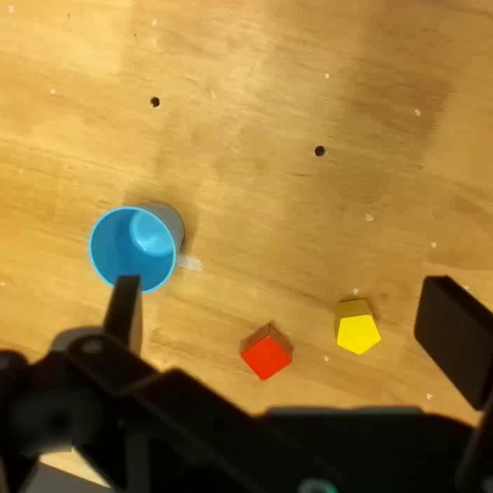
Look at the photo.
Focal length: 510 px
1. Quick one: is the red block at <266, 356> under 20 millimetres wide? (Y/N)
N.
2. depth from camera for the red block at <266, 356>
496 millimetres.
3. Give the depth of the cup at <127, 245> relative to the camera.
503 millimetres.
